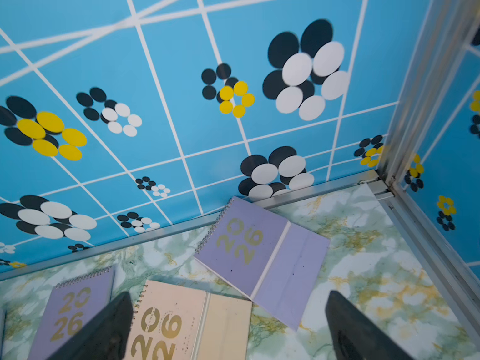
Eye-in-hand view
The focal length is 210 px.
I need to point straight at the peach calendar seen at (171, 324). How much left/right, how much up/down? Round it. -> Needs 9 centimeters left and 27 centimeters down to point at the peach calendar seen at (171, 324).
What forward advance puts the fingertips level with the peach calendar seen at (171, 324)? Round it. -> About 16 centimeters along the axis.
